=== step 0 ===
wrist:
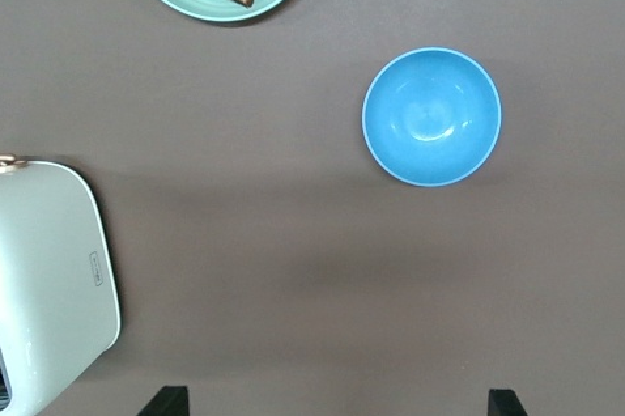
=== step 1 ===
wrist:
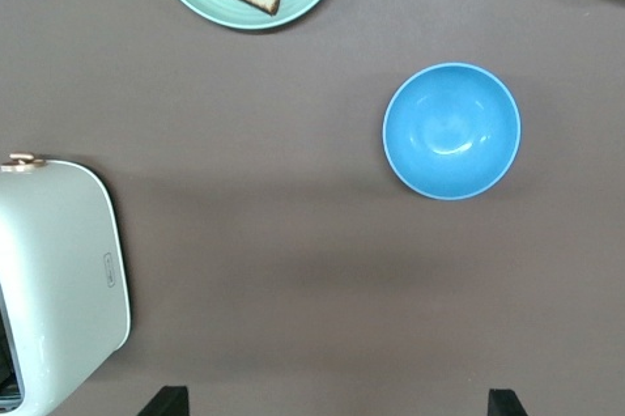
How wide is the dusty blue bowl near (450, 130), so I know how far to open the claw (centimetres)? about 13.5 centimeters
